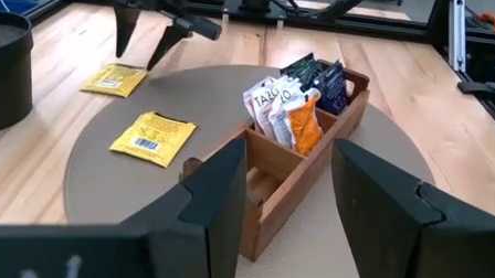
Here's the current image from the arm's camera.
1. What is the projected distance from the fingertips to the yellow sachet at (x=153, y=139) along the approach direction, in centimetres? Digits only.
24.6
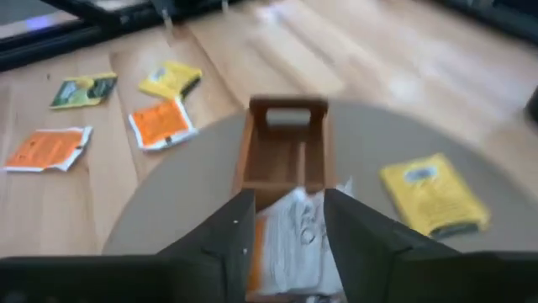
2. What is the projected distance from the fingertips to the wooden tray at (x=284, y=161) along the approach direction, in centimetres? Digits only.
15.2
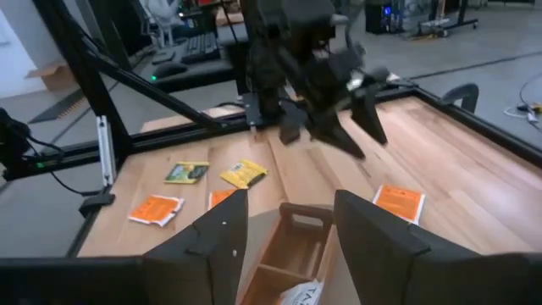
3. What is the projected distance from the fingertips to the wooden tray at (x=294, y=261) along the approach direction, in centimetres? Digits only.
17.7
